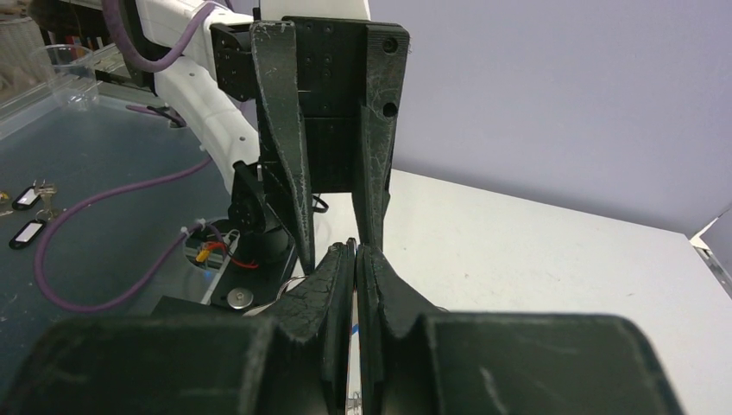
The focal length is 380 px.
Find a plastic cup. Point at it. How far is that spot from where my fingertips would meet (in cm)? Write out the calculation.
Where the fingertips would meet: pixel (355, 252), depth ≈ 14.9 cm
Plastic cup: pixel (65, 60), depth ≈ 67.5 cm
Forward = object depth - fingertip depth = 67.5 - 14.9 = 52.6 cm
Right of the fingertips ≈ -54.1 cm
Down from the fingertips ≈ -28.4 cm
Straight-line distance = √(forward² + right² + down²) = √(52.6² + (-54.1)² + (-28.4)²) = 80.6 cm
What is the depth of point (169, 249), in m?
0.48
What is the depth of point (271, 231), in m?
0.45
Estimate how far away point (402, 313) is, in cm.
8.4
